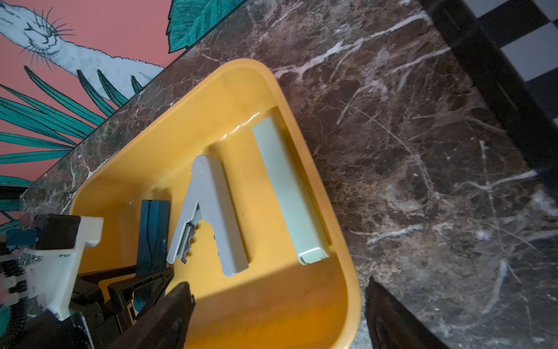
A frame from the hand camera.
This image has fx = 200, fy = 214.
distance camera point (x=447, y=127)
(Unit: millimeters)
Estimated at 174 millimeters.
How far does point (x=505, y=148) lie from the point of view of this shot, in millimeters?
Looks like 157 millimeters.
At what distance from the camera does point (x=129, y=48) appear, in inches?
Point (x=129, y=48) sits about 13.3 inches away.
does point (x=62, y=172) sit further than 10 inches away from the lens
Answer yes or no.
Yes.
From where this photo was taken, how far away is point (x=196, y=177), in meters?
Estimated at 0.246 meters.
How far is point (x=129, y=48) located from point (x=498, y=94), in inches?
19.3 inches or so.
